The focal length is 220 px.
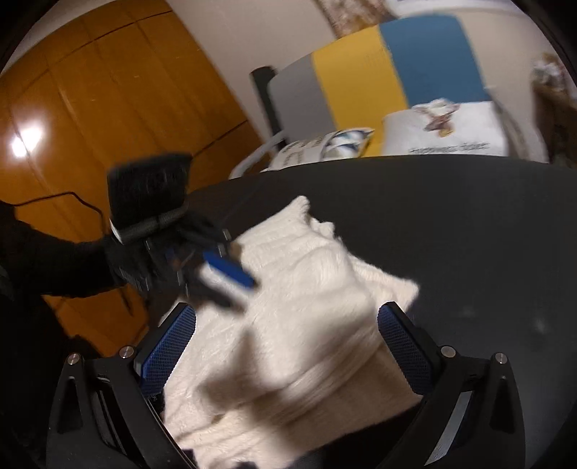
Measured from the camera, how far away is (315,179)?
17.78 inches

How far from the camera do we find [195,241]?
19.4 centimetres

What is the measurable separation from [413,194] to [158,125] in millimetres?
1571

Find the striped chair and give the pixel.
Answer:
(393,68)

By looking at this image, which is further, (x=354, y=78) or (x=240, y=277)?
(x=354, y=78)

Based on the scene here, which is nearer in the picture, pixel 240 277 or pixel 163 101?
pixel 240 277

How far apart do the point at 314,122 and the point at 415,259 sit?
1.042m

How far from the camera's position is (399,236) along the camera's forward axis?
23.2 centimetres

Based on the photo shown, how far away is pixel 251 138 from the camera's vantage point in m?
1.715

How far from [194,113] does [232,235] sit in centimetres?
140.7

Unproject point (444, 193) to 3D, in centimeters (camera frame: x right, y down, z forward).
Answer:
(21.0, -6.2, 23.5)

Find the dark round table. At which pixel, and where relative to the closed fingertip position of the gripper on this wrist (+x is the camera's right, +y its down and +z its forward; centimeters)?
(450, 223), offset (18.6, -5.5, 7.1)

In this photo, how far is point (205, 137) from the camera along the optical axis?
1442 millimetres

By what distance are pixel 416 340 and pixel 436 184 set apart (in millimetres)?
274

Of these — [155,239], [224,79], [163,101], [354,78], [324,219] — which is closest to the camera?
[155,239]

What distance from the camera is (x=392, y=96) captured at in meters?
0.687

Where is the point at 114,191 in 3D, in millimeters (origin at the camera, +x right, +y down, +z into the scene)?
(-113, -32, 112)

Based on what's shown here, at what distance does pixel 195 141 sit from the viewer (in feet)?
4.585
